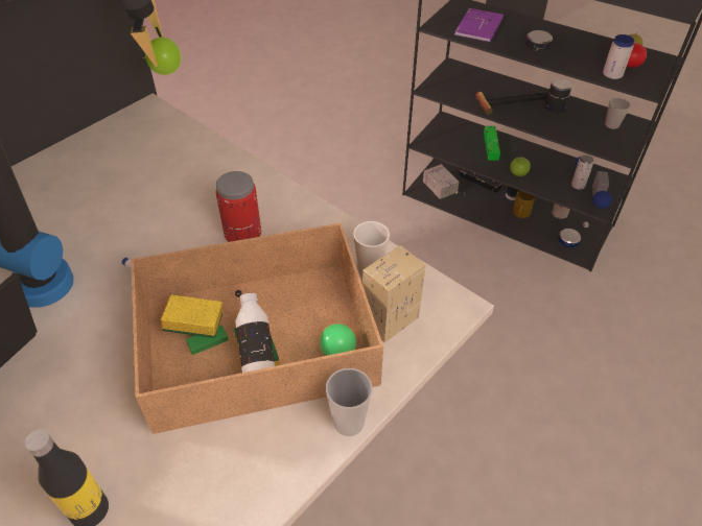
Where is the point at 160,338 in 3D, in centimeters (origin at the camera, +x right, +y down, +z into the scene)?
(-35.9, 14.3, 122.9)

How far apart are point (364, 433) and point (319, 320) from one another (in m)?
0.249

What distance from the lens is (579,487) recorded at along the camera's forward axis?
201.8 centimetres

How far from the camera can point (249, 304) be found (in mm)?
1148

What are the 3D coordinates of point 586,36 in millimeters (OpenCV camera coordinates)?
(821, -792, 2296)

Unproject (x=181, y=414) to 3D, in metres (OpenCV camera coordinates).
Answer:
(-0.281, 0.251, 1.079)

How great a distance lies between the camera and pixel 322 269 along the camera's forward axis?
1.347m

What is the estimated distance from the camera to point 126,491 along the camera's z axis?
40.72 inches

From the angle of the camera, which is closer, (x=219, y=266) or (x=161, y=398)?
(x=161, y=398)

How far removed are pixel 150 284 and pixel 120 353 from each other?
14.2 cm

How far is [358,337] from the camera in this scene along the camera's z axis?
1233mm

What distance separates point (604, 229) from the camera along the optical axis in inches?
108.67

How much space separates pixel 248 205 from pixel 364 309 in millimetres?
339

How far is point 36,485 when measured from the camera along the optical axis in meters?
1.039

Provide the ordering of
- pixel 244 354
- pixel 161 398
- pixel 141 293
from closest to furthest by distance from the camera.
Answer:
pixel 161 398 → pixel 244 354 → pixel 141 293

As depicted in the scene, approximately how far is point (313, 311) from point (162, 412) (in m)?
0.350

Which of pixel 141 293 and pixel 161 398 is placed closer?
pixel 161 398

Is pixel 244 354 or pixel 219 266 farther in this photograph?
pixel 219 266

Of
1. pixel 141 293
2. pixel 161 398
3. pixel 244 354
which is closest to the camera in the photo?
pixel 161 398

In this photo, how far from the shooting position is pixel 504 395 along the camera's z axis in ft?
7.331

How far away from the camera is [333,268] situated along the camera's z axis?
1349mm

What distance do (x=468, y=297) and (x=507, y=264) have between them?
139.1 cm

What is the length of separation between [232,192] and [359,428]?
0.523 meters
